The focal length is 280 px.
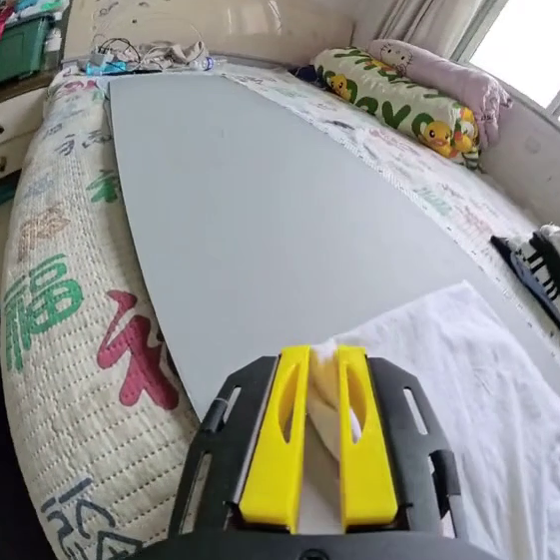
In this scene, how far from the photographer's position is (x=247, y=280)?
341 millimetres

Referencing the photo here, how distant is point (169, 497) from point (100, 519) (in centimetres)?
6.7

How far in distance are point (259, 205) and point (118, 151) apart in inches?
14.06

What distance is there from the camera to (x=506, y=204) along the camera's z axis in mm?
1459

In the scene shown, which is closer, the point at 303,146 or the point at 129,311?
the point at 129,311

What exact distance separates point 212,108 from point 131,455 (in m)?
1.01

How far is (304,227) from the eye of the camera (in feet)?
1.48

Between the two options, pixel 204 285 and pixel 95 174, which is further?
pixel 95 174

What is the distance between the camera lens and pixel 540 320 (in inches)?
21.57

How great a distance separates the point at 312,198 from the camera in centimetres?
52.9

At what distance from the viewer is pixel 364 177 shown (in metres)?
0.71

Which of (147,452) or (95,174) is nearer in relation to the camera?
(147,452)

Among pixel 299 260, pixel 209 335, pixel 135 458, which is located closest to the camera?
pixel 135 458

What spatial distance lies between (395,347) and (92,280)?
1.259ft

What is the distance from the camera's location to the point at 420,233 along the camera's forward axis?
0.57m

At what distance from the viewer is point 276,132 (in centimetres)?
79.4

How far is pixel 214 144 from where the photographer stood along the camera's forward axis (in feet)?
2.05

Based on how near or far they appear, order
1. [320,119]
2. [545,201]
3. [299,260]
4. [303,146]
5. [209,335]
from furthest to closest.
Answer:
1. [545,201]
2. [320,119]
3. [303,146]
4. [299,260]
5. [209,335]

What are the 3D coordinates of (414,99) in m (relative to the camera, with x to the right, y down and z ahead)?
(0.853, -1.299, 1.618)

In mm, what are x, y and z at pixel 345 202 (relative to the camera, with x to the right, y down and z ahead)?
(129, -161, 556)

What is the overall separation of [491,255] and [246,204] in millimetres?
719

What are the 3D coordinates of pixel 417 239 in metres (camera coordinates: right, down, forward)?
(0.281, -0.095, 0.541)

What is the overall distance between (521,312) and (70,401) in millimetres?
852
